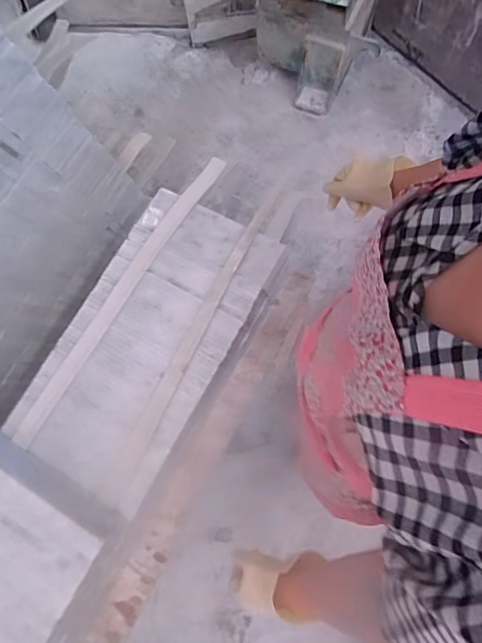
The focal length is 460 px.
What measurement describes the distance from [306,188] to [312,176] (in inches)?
2.25

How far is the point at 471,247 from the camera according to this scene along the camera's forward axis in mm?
258

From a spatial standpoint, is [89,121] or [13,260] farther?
[89,121]

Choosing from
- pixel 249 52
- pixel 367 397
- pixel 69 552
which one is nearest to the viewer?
pixel 367 397

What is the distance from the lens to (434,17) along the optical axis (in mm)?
1417

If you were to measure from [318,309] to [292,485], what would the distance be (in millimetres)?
498

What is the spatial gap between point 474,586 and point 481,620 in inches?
0.91

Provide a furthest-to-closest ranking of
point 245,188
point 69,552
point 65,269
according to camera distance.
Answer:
point 245,188 → point 65,269 → point 69,552

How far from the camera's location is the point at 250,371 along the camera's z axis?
3.444 ft

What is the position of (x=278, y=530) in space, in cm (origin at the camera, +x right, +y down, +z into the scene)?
(9.9, 54.7, 123.9)

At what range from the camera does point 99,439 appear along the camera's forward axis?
33.81 inches

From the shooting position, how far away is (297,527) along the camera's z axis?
4.073ft

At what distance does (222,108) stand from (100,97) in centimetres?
46.1

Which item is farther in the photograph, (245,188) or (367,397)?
(245,188)

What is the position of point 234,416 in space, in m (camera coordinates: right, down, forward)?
(-0.015, 0.215, 1.067)

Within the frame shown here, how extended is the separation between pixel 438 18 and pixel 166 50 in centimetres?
97.0

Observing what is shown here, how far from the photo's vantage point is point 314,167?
151.9 cm

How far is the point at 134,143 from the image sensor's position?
1.15 m

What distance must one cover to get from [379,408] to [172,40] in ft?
6.08

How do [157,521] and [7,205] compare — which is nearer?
[7,205]

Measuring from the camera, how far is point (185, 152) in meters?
1.52

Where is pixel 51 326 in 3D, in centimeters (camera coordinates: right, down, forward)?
(-44.3, 0.8, 106.6)

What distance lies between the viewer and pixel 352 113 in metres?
1.58
